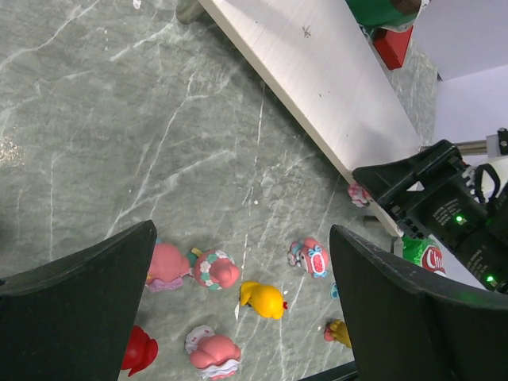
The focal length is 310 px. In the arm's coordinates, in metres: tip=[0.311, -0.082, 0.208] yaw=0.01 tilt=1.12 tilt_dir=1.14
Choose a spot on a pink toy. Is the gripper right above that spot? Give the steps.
Pink toy: pixel (307, 254)
Spot straight below the gripper: (112, 219)
Gap right in the image ≈ 0.238 m
Gap up in the image ≈ -0.046 m
Image right, in the arm's axes = (cos(yaw), sin(yaw)) = (cos(0.01), sin(0.01)) = (1.000, 0.010)
Image up, in the arm's axes = (-sin(yaw), cos(yaw)) = (-0.010, 1.000)
Move = gap right × image right + gap up × image up = 0.238 × (1.000, 0.010) + (-0.046) × (-0.010, 1.000) = (0.238, -0.044) m
New position = tip + move = (0.311, -0.082) + (0.238, -0.044) = (0.549, -0.126) m
Distance to move = √(0.238² + (-0.044)²) = 0.242 m
Lined up (within 0.02 m)? 0.242 ≥ 0.02, so no
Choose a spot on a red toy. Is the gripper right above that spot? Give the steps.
Red toy: pixel (141, 351)
Spot straight below the gripper: (112, 219)
Gap right in the image ≈ 0.014 m
Gap up in the image ≈ -0.111 m
Image right, in the arm's axes = (cos(yaw), sin(yaw)) = (cos(0.01), sin(0.01)) = (1.000, 0.010)
Image up, in the arm's axes = (-sin(yaw), cos(yaw)) = (-0.010, 1.000)
Move = gap right × image right + gap up × image up = 0.014 × (1.000, 0.010) + (-0.111) × (-0.010, 1.000) = (0.015, -0.111) m
New position = tip + move = (0.311, -0.082) + (0.015, -0.111) = (0.326, -0.193) m
Distance to move = √(0.015² + (-0.111)²) = 0.112 m
Lined up (within 0.02 m)? 0.112 ≥ 0.02, so no
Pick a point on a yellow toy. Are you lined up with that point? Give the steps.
Yellow toy: pixel (263, 298)
Spot straight below the gripper: (112, 219)
Gap right in the image ≈ 0.160 m
Gap up in the image ≈ -0.092 m
Image right, in the arm's axes = (cos(yaw), sin(yaw)) = (cos(0.01), sin(0.01)) = (1.000, 0.010)
Image up, in the arm's axes = (-sin(yaw), cos(yaw)) = (-0.010, 1.000)
Move = gap right × image right + gap up × image up = 0.160 × (1.000, 0.010) + (-0.092) × (-0.010, 1.000) = (0.161, -0.090) m
New position = tip + move = (0.311, -0.082) + (0.161, -0.090) = (0.472, -0.172) m
Distance to move = √(0.161² + (-0.090)²) = 0.184 m
Lined up (within 0.02 m)? 0.184 ≥ 0.02, so no
